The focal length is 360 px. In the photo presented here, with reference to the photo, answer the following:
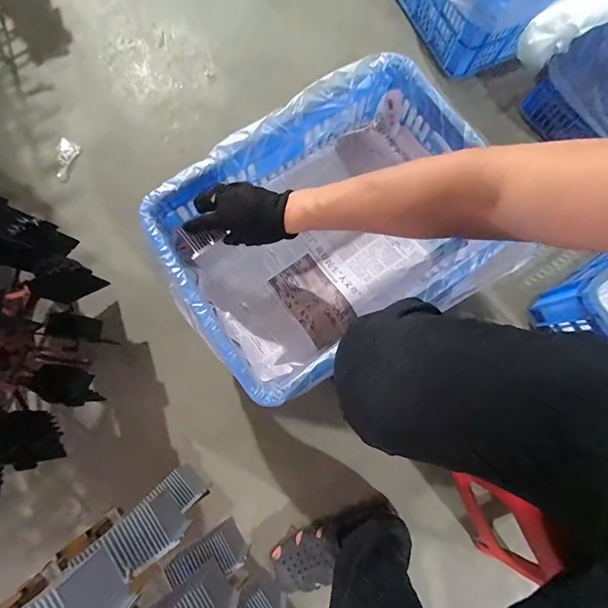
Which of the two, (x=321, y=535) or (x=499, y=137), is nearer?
(x=321, y=535)

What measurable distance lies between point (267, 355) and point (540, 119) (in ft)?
2.801

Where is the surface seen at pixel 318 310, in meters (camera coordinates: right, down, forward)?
(0.025, 0.012, 0.601)

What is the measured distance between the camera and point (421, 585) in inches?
25.00

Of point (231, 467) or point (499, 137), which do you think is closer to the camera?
point (231, 467)

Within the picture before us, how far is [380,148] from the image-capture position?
2.169 feet

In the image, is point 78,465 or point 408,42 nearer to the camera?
point 78,465

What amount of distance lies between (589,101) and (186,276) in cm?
81.8

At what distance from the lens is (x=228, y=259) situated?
2.010 ft

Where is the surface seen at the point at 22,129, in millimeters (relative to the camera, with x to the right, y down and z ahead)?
(-657, -408, 836)

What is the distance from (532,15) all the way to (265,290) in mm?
735

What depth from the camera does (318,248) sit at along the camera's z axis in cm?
63.5

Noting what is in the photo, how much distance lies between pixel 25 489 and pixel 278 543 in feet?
1.618

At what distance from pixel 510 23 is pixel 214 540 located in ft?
3.504

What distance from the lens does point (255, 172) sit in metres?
0.598

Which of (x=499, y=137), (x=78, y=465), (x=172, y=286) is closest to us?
(x=172, y=286)

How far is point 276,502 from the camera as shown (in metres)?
0.688

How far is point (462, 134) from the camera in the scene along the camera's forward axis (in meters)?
0.545

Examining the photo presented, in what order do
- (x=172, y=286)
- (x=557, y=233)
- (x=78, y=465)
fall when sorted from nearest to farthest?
(x=557, y=233), (x=172, y=286), (x=78, y=465)

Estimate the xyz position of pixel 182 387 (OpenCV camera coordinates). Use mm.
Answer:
(-246, 169, 725)

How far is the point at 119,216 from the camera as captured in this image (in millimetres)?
794

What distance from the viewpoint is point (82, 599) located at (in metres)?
0.257

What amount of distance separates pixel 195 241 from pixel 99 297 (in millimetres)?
332
